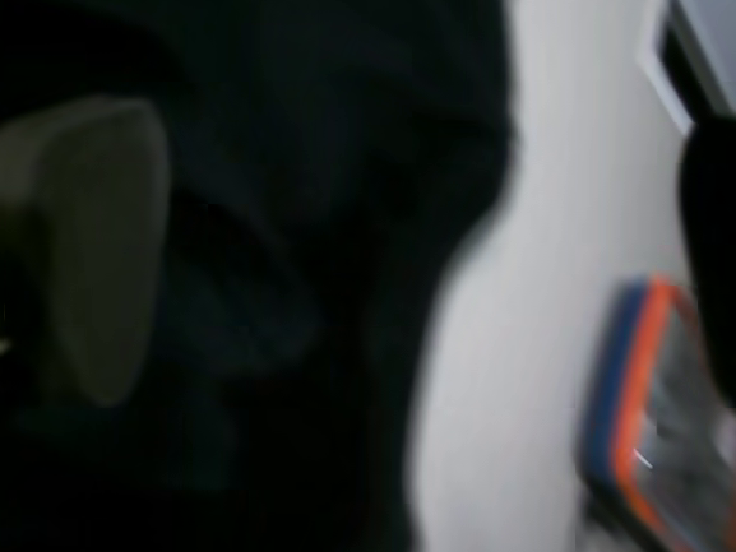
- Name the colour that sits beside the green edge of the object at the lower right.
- The edge is orange, beside blue.
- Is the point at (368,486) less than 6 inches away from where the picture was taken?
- no
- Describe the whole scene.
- A large, dark, fabric-like mass fills much of the left side, with a dull greyish-brown object in front of it at the far left. To the right is a pale surface, with a blurry blue and orange-edged object at the lower right and black shapes along the right edge. The whole view is out of focus.
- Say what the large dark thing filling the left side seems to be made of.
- It seems to be made of soft, dark fabric.
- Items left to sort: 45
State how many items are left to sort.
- 45 items
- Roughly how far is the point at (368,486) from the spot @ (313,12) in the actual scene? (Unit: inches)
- 5.8 inches
